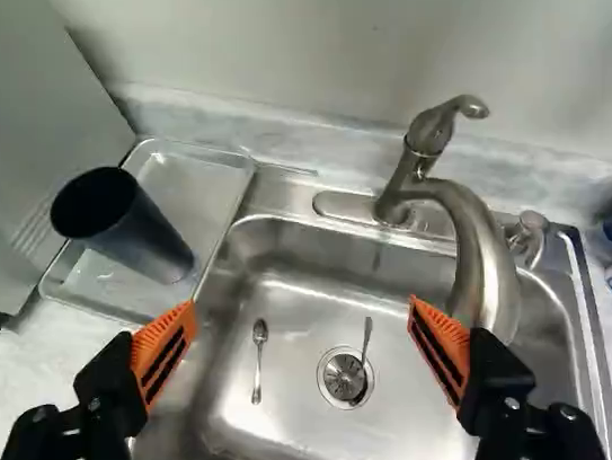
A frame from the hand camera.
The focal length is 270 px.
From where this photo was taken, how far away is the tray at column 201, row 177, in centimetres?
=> It's 50.2 centimetres away.
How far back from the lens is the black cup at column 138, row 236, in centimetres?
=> The black cup at column 138, row 236 sits about 28.5 centimetres away.
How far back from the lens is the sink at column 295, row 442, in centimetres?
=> Maybe 47.4 centimetres.
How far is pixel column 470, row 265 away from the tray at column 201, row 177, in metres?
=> My estimate is 0.452 metres.
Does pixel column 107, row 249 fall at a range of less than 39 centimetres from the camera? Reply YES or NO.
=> YES.
